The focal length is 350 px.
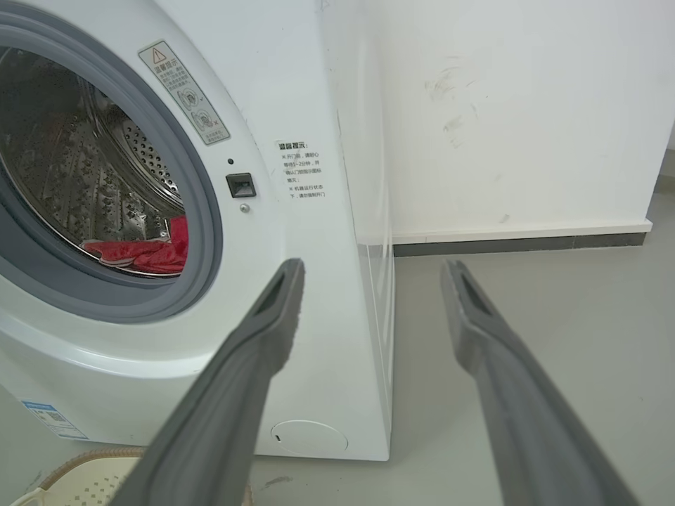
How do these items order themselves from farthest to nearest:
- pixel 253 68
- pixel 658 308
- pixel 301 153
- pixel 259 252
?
pixel 658 308, pixel 259 252, pixel 301 153, pixel 253 68

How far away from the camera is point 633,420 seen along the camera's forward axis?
518 mm

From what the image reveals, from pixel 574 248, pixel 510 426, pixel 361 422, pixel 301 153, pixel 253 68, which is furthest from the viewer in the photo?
pixel 574 248

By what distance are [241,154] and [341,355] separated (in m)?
0.240

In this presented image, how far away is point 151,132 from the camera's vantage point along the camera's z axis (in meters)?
0.298

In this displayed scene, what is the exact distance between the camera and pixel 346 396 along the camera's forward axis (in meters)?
0.443

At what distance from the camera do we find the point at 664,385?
550 mm

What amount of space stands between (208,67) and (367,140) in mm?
208

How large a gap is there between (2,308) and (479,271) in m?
0.927

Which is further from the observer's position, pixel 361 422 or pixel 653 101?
pixel 653 101

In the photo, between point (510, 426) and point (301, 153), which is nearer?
point (510, 426)

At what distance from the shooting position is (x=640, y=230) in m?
0.824

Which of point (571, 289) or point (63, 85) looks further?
point (571, 289)

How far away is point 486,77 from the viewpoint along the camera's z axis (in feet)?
2.362

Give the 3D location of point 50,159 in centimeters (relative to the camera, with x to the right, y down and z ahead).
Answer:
(-50.3, -16.4, 63.0)

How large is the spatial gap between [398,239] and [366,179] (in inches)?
23.94

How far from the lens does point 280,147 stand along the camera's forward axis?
27.1 cm

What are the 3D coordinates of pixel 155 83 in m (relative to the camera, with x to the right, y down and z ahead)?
(-0.143, -0.133, 0.279)

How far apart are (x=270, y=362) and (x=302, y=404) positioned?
0.421m

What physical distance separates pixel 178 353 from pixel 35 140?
17.63 inches

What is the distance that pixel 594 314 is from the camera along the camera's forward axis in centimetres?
70.9

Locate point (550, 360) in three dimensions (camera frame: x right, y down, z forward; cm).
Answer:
(41.6, 21.2, 64.2)

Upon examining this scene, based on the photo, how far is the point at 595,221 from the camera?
845mm
